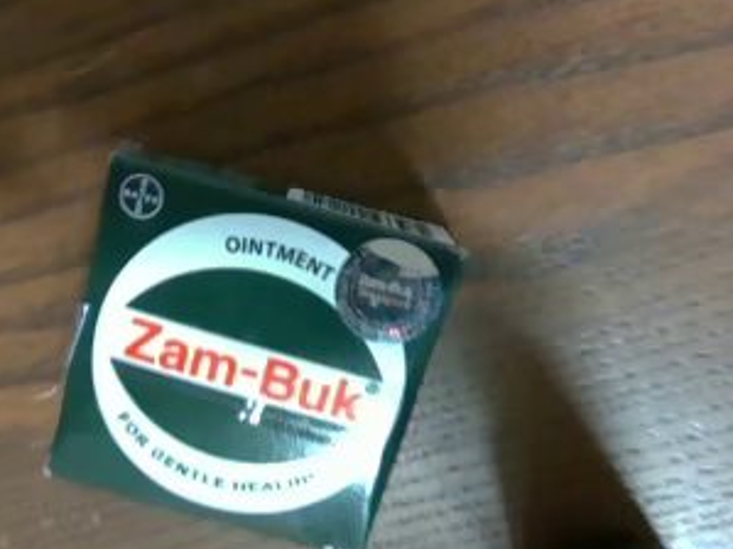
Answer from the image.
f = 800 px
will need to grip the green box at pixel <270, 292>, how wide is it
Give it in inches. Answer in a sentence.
The green box at pixel <270, 292> measures 2.3 in across.
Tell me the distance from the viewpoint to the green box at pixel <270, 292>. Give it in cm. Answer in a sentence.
The green box at pixel <270, 292> is at a depth of 13.7 cm.
